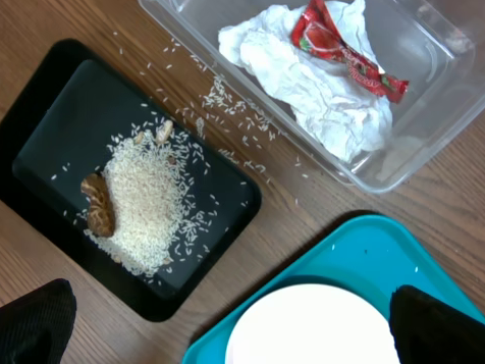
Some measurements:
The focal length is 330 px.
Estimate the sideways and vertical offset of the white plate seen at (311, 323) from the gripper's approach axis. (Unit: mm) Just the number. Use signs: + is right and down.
(83, 226)

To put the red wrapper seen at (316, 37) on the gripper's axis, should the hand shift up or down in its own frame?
up

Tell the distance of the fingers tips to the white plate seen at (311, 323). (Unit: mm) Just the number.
304

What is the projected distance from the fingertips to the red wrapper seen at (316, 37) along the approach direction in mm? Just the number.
275

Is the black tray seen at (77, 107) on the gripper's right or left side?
left

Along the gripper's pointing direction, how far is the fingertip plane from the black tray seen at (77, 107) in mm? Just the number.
303

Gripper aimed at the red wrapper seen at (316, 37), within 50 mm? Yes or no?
no

